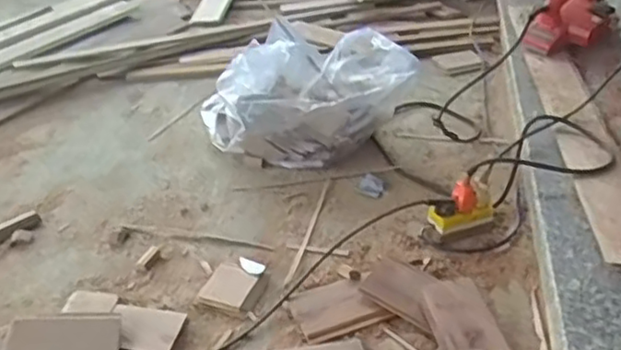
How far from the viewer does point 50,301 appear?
41.42 inches

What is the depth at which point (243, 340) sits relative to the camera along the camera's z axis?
977 mm

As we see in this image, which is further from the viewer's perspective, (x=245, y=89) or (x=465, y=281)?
(x=245, y=89)

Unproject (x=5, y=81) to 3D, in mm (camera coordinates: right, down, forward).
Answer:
(-776, -237, 1685)

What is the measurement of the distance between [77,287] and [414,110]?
833 millimetres

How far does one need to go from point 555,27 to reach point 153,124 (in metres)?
0.919

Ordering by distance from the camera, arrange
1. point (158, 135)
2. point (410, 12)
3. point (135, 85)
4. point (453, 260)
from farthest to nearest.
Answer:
point (410, 12) → point (135, 85) → point (158, 135) → point (453, 260)

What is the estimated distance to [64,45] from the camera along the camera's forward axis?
6.100 ft

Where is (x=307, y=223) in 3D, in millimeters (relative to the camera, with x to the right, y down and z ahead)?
(-6, 87, 1195)

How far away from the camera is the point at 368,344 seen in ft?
3.132

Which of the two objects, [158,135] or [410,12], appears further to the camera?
[410,12]

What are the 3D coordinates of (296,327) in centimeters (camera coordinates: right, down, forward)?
(-2.1, 22.5, 98.0)

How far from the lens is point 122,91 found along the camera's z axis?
1.666 m

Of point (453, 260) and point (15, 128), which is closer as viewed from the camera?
point (453, 260)

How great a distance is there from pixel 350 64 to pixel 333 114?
0.110 m

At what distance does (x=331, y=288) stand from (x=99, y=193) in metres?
0.548

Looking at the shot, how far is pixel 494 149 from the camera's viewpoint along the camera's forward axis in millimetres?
1376

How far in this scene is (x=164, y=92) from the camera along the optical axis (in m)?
1.656

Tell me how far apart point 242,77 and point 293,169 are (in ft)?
0.696

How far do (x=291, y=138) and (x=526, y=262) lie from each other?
1.685ft

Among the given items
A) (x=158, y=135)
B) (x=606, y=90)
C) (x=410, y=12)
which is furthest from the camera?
(x=410, y=12)

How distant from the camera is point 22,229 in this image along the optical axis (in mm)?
1195

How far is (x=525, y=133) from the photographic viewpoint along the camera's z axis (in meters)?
1.165
